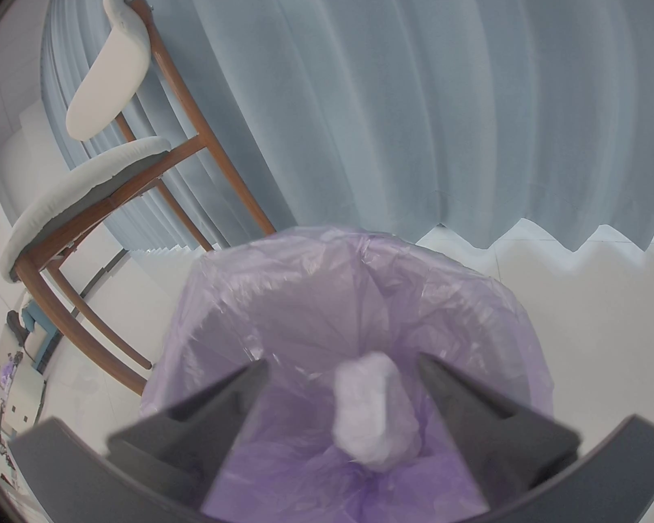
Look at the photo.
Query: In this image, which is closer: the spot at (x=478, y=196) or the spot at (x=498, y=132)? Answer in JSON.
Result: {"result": "spot at (x=498, y=132)"}
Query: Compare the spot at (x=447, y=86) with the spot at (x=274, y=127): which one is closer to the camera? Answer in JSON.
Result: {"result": "spot at (x=447, y=86)"}
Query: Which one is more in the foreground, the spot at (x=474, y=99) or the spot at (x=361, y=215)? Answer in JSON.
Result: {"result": "spot at (x=474, y=99)"}
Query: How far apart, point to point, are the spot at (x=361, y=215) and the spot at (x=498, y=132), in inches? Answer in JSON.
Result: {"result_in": 13.1}
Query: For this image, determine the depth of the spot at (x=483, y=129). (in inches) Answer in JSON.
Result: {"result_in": 8.7}
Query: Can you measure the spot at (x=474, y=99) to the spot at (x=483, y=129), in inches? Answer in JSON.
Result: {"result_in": 1.8}
